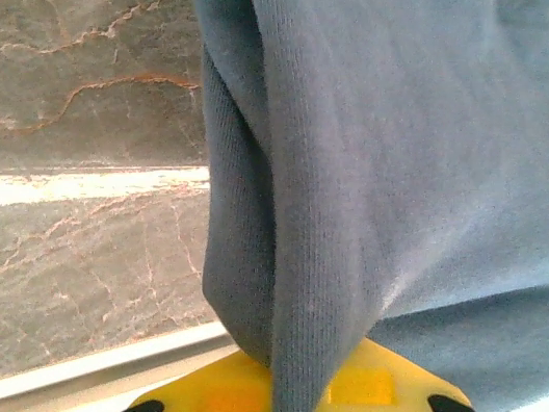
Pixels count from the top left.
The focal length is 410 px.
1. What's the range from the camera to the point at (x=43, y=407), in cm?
16.8 cm
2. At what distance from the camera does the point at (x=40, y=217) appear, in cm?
13.8 cm
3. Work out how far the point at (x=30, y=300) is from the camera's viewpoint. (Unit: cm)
14.8 cm
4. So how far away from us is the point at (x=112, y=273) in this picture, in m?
0.160 m
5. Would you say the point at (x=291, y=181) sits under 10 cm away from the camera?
yep
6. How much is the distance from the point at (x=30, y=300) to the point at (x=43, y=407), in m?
0.051 m
